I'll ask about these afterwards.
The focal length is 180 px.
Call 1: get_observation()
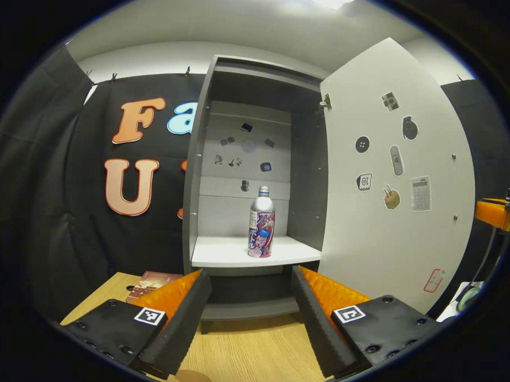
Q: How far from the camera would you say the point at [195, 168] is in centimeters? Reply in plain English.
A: The depth of the point at [195, 168] is 36.6 centimetres.
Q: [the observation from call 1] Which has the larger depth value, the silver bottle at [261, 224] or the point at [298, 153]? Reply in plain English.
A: Of the silver bottle at [261, 224] and the point at [298, 153], the camera is farther from the point at [298, 153].
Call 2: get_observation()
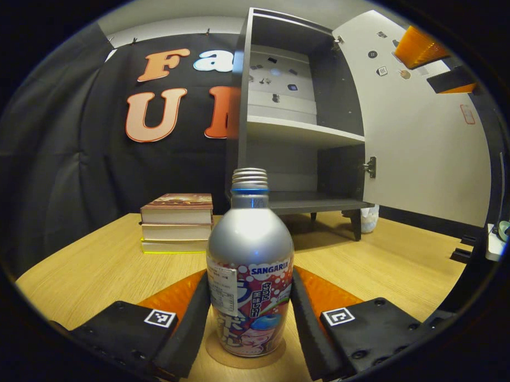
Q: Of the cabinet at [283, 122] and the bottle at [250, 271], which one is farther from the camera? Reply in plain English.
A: Between the bottle at [250, 271] and the cabinet at [283, 122], the more distant from the lens is the cabinet.
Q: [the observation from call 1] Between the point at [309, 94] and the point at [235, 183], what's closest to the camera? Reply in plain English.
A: Of the point at [309, 94] and the point at [235, 183], nearest the camera position is the point at [309, 94].
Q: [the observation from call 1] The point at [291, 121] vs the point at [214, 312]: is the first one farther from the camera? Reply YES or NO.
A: YES
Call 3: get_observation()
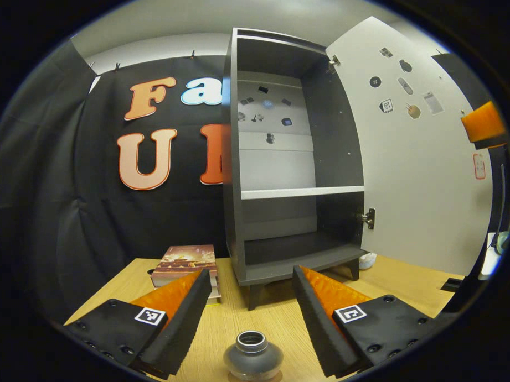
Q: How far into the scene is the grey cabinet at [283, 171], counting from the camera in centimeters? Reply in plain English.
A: Looking through the camera, the grey cabinet at [283, 171] is about 66.8 centimetres away.
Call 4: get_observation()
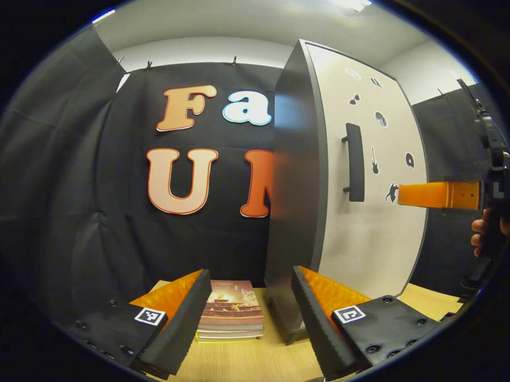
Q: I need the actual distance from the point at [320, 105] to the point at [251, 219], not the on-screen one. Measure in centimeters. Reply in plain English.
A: In the real scene, the point at [320, 105] and the point at [251, 219] are separated by 56.0 centimetres, point to point.
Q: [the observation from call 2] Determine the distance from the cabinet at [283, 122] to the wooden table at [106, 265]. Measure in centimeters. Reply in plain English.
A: Between the cabinet at [283, 122] and the wooden table at [106, 265], the distance is 52.6 centimetres.
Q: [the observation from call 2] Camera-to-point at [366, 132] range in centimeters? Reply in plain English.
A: The depth of the point at [366, 132] is 40.8 centimetres.
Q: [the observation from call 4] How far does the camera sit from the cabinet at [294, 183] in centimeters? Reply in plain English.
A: The camera depth at the cabinet at [294, 183] is 39.5 centimetres.
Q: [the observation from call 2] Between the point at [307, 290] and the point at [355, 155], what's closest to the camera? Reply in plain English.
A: Looking at the point at [307, 290] and the point at [355, 155], what sits nearer the lens is the point at [307, 290].
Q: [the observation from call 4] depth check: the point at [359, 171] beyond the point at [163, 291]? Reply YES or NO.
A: YES
